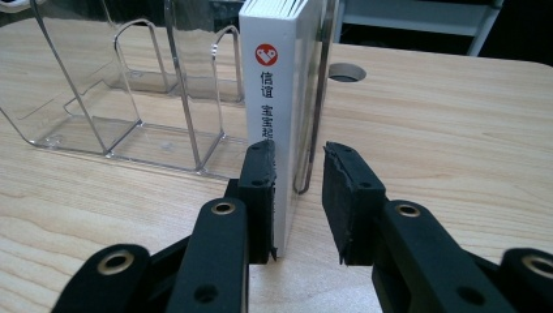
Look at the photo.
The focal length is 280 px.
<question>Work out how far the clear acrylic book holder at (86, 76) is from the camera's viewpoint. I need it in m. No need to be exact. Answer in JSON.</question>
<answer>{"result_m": 0.19}</answer>
